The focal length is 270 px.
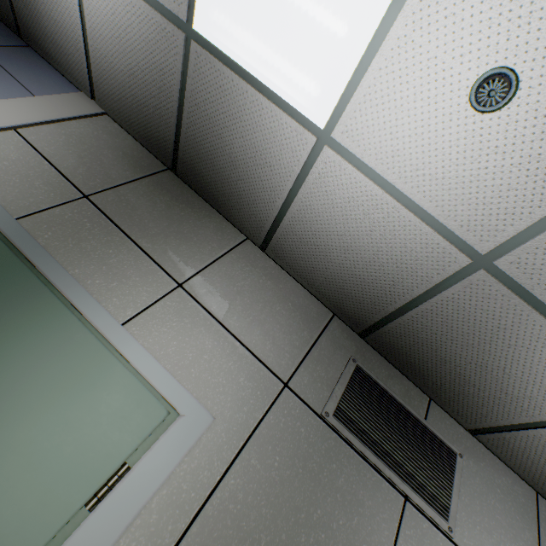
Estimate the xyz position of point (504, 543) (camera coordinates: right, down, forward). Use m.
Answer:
(1.38, 1.61, 1.63)

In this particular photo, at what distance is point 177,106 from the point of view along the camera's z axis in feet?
6.18

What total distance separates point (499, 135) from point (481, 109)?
12cm

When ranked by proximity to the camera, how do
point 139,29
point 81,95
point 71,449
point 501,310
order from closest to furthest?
point 71,449 < point 501,310 < point 139,29 < point 81,95

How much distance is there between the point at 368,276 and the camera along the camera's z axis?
1734 millimetres

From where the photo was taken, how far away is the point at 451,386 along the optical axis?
1.82 m

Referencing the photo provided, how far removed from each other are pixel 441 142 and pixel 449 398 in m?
1.68

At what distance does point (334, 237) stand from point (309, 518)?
1.50 meters

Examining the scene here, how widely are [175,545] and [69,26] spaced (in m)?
3.35

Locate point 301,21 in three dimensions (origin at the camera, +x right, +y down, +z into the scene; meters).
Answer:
(0.13, -1.12, 1.22)

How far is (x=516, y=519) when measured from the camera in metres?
1.74

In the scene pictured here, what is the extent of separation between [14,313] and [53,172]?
1.07 m

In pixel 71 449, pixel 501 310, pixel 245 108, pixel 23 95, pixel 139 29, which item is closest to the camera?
pixel 71 449

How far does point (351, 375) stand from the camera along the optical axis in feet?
6.09

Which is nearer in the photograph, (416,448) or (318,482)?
(318,482)

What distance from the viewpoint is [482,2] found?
908 millimetres

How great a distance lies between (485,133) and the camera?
1073mm

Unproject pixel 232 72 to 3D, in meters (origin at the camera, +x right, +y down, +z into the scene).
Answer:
(-0.23, -1.12, 1.53)

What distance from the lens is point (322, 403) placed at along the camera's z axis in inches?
66.4

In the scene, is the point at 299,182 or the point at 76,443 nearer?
the point at 76,443

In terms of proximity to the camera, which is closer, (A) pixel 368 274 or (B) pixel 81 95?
(A) pixel 368 274

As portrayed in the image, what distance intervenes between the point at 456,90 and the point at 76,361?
2.04m

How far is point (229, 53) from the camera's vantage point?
149 centimetres
